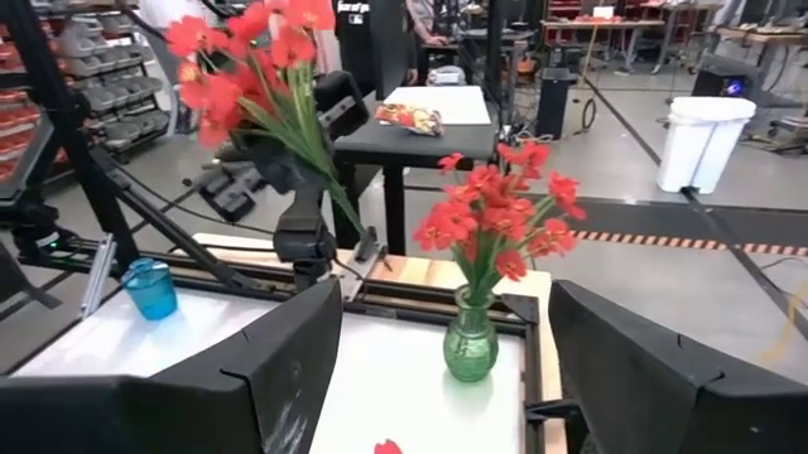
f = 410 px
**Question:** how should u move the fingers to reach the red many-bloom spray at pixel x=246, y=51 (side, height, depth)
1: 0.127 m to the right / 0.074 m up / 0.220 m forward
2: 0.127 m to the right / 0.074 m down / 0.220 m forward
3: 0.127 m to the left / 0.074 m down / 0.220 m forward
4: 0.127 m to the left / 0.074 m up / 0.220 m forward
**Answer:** 4

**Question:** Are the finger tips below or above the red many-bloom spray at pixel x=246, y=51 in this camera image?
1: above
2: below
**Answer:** 2

